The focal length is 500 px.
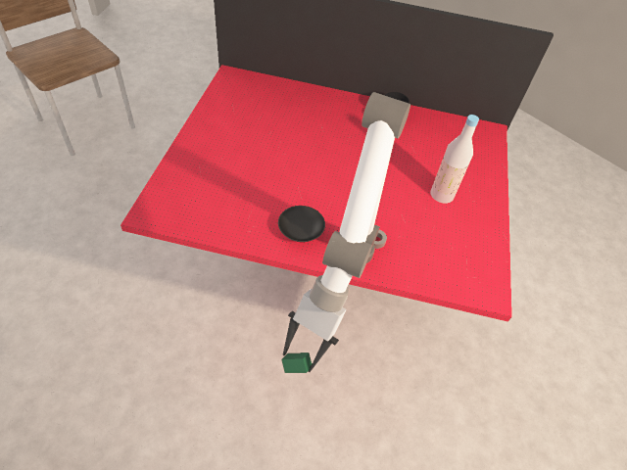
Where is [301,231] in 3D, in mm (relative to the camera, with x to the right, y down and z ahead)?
(-35, -10, 1423)

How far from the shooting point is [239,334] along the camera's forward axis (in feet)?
7.34

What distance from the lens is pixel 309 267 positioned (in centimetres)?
135.3

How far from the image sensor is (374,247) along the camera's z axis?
1374 millimetres

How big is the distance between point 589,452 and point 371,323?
1.03 metres

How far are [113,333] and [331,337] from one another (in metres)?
1.53

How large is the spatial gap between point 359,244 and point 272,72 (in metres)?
1.18

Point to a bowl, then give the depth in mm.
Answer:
[301, 223], 1441 mm

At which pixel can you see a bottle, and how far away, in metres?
(455, 164), 1.416 metres

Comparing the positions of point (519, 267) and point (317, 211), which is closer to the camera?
point (317, 211)

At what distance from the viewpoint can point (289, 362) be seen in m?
1.02

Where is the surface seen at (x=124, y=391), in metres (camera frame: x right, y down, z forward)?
(-0.768, 0.637, 2.043)

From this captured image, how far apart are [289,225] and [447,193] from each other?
1.620ft

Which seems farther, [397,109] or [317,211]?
[317,211]

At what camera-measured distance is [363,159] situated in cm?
92.3

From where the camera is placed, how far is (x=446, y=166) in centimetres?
144.3

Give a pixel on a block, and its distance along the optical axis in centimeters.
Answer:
(297, 362), 101.7 centimeters

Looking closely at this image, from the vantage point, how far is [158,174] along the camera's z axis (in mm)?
1523

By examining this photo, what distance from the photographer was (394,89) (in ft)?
5.94
